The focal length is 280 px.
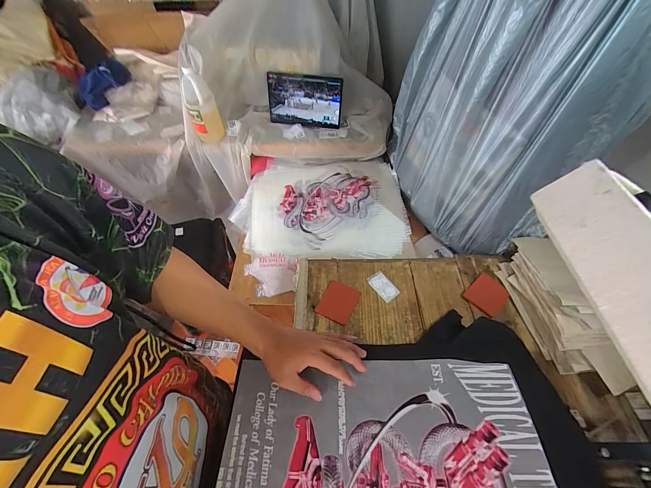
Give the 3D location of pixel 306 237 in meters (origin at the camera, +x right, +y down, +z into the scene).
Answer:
(-0.058, -0.021, 0.892)

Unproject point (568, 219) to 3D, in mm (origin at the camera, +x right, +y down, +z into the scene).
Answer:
(152, -15, 177)

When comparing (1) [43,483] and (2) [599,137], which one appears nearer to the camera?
(1) [43,483]

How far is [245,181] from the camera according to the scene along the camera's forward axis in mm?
1094

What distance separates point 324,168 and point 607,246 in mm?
999

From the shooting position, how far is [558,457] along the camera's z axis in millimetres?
455

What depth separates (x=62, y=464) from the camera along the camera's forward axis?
18.9 centimetres

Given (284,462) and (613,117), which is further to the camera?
(613,117)

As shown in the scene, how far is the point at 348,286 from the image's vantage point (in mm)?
698

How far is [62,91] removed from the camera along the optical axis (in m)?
1.065

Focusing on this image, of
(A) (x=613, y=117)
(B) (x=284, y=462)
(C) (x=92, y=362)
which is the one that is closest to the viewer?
(C) (x=92, y=362)

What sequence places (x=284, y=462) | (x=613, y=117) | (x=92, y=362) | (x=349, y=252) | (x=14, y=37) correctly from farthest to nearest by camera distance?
(x=14, y=37), (x=349, y=252), (x=613, y=117), (x=284, y=462), (x=92, y=362)

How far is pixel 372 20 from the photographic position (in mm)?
1005

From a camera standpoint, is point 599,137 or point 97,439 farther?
point 599,137

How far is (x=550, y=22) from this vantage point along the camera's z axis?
0.444 m

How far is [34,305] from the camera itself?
175mm

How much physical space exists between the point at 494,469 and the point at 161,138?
4.036 ft

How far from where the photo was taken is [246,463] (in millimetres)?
388

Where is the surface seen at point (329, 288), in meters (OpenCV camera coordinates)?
(0.011, 0.110, 0.692)

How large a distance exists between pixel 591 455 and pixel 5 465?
0.712 metres

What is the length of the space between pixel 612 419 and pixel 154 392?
80.7 centimetres

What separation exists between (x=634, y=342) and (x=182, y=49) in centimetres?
119.4

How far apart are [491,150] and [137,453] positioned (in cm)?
74.7
